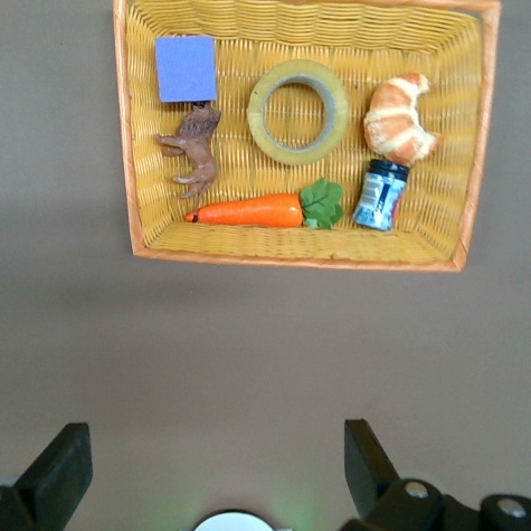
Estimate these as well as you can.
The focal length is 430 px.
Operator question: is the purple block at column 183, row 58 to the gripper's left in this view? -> Yes
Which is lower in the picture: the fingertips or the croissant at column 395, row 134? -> The fingertips
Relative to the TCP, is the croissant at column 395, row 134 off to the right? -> Yes
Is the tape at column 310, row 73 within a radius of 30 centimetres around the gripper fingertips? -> No
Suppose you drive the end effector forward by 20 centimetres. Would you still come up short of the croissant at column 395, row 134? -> Yes
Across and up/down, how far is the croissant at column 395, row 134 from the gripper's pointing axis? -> 17.8 centimetres right, then 17.2 centimetres up
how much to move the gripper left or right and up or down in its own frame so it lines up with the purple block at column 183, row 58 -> 5.1 centimetres left, then 24.1 centimetres up
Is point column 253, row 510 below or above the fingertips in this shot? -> Below
